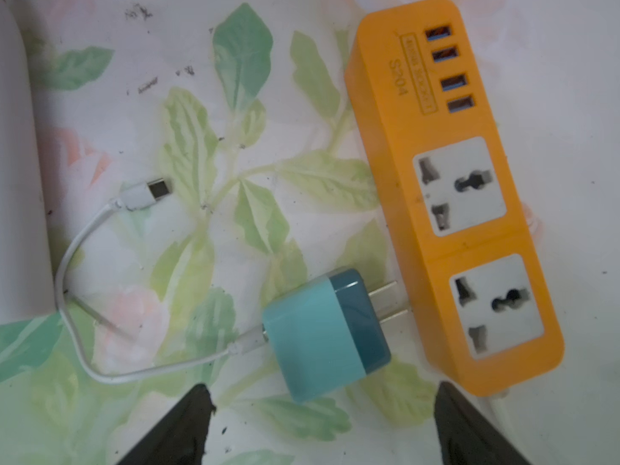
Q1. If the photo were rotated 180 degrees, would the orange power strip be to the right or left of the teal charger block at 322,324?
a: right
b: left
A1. b

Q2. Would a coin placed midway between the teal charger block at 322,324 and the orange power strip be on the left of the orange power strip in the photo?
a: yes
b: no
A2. a

